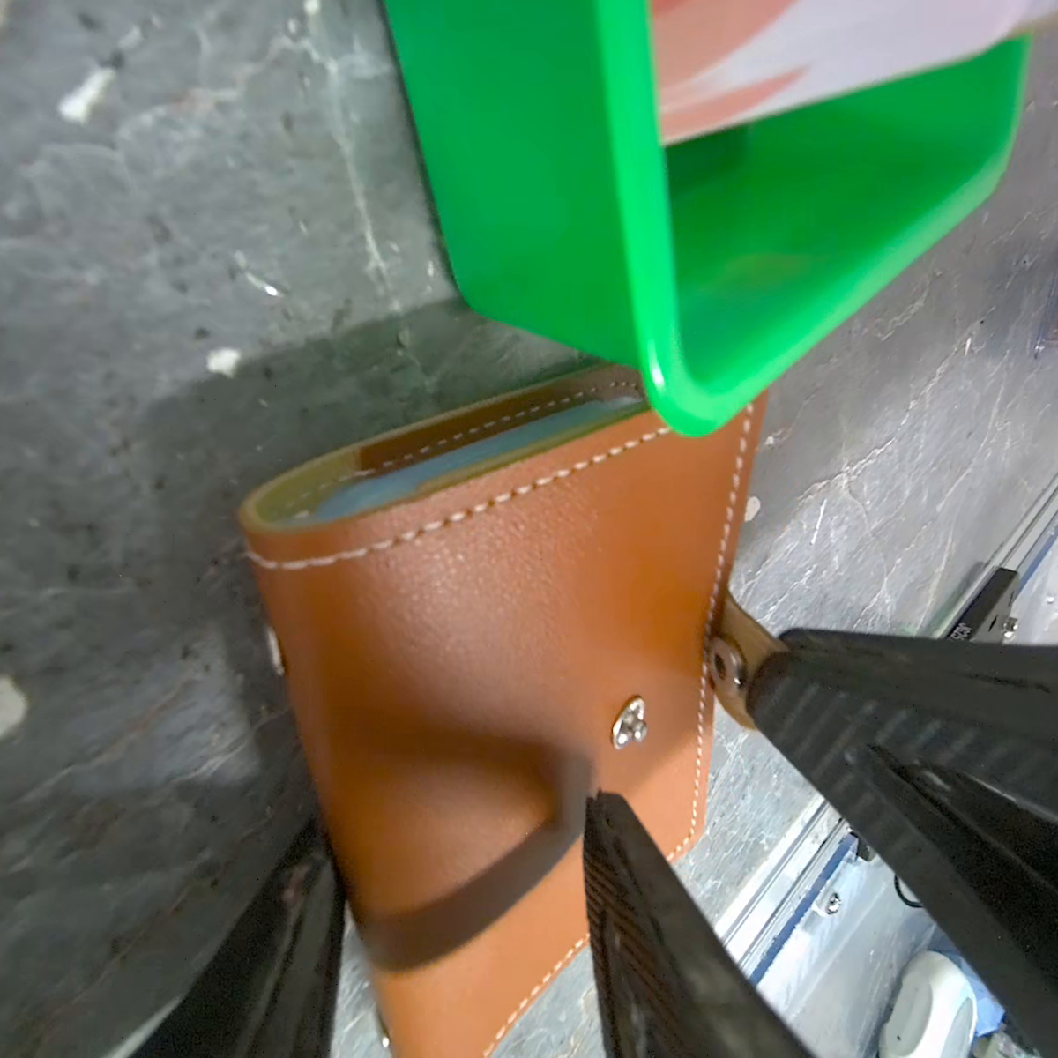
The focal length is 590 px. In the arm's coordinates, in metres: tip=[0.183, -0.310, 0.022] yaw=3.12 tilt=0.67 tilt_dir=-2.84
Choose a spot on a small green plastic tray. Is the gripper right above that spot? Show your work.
Small green plastic tray: pixel (627, 251)
Where the gripper would land: (465, 842)
Error right in the picture ≈ -0.005 m (measured in the arm's xy plane; from this camera angle, the point appears right of the landing spot)
Error up in the picture ≈ 0.080 m
Picture right, in the arm's axes = (cos(yaw), sin(yaw)) = (cos(3.12), sin(3.12)) = (-1.000, 0.022)
Picture up, in the arm's axes = (-sin(yaw), cos(yaw)) = (-0.022, -1.000)
Move = error right × picture right + error up × picture up = -0.005 × (-1.000, 0.022) + 0.080 × (-0.022, -1.000) = (0.003, -0.080) m
Target = tip + move = (0.183, -0.310) + (0.003, -0.080) = (0.186, -0.390) m
Distance to move = √(0.003² + (-0.080)²) = 0.080 m
Lined up (within 0.02 m)? 0.080 ≥ 0.02, so no
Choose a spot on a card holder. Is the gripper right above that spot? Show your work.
Card holder: pixel (492, 560)
Where the gripper would land: (465, 842)
Error right in the picture ≈ -0.003 m
Error up in the picture ≈ 0.049 m
Picture right, in the arm's axes = (cos(yaw), sin(yaw)) = (cos(3.12), sin(3.12)) = (-1.000, 0.022)
Picture up, in the arm's axes = (-sin(yaw), cos(yaw)) = (-0.022, -1.000)
Move = error right × picture right + error up × picture up = -0.003 × (-1.000, 0.022) + 0.049 × (-0.022, -1.000) = (0.002, -0.049) m
Target = tip + move = (0.183, -0.310) + (0.002, -0.049) = (0.185, -0.359) m
Distance to move = √(0.002² + (-0.049)²) = 0.049 m
Lined up (within 0.02 m)? 0.049 ≥ 0.02, so no
